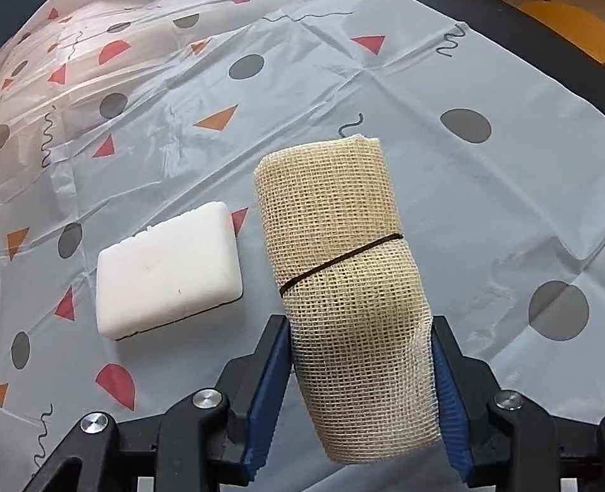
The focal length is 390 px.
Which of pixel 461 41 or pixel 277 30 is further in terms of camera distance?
pixel 277 30

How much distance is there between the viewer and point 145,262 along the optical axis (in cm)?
21.3

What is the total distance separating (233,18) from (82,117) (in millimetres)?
189

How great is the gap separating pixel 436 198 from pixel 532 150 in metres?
0.066

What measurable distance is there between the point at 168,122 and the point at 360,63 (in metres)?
0.158

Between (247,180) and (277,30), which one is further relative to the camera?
(277,30)

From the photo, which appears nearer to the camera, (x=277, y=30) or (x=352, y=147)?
(x=352, y=147)

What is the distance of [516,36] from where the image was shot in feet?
0.749

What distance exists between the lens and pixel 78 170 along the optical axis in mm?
302

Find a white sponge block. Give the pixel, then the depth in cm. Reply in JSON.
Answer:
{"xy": [169, 270], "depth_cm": 20.6}

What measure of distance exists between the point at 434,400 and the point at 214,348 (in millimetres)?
129

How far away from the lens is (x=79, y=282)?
25.1 cm

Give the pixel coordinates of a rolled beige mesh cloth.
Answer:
[349,280]

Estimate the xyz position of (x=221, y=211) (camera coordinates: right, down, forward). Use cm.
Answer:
(-4.6, -1.9, 21.4)

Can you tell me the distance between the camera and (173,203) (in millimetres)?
250

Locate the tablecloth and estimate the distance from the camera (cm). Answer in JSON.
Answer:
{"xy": [491, 185], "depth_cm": 18.5}

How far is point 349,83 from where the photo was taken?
9.72 inches

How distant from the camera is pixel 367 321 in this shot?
106 millimetres

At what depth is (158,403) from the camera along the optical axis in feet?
0.635

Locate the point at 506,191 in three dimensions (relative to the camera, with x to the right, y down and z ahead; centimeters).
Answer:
(10.6, -2.8, 18.1)
